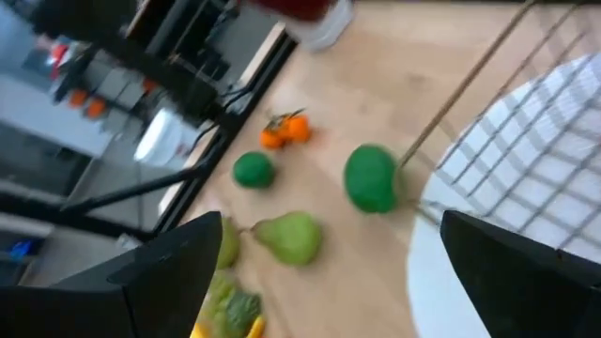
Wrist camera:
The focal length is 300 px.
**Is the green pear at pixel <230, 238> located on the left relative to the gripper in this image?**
yep

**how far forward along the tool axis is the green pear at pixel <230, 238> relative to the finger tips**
Approximately 356 mm.

